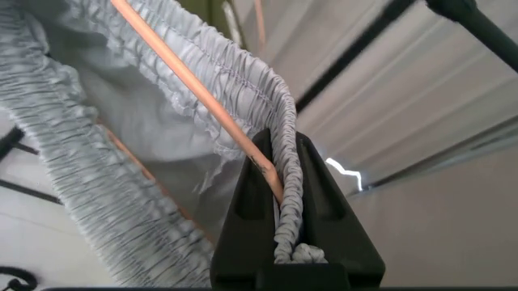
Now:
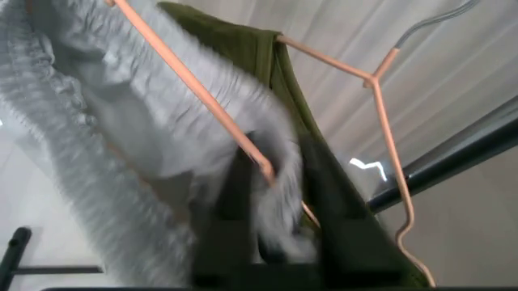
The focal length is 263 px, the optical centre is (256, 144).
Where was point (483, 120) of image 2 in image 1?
[456, 149]
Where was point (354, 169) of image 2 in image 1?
[333, 171]
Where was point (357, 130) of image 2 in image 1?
[340, 129]
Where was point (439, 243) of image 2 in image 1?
[387, 248]
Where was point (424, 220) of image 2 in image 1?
[380, 226]
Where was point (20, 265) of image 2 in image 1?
[22, 143]
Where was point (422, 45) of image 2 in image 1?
[405, 57]
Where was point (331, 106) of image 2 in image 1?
[320, 98]
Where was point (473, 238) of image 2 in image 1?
[415, 246]
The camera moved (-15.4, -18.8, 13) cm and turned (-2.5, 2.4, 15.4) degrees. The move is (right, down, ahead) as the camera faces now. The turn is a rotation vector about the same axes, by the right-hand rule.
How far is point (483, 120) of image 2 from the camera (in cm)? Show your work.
Same point in image 1: (456, 149)
Lens distortion: small
Corrected for the turn = (456, 149) rotated by (2.5, -2.4, -15.4) degrees = (433, 87)
Parallax in x = 433 - 483 = -50 px
Pixels from centre = 433 - 256 = 177 px
Depth = (focal length × move right - pixels from centre × move ahead) / parallax = (263 × (-15.4) - 177 × 13) / (-50) = (-4050.2 - 2301) / (-50) = -6351.2 / (-50) = 127.0 cm
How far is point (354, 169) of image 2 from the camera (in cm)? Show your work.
Same point in image 1: (333, 171)
Lens distortion: small
Corrected for the turn = (333, 171) rotated by (2.5, -2.4, -15.4) degrees = (324, 140)
Parallax in x = 324 - 354 = -30 px
Pixels from centre = 324 - 256 = 68 px
Depth = (focal length × move right - pixels from centre × move ahead) / parallax = (263 × (-15.4) - 68 × 13) / (-30) = (-4050.2 - 884) / (-30) = -4934.2 / (-30) = 164.5 cm
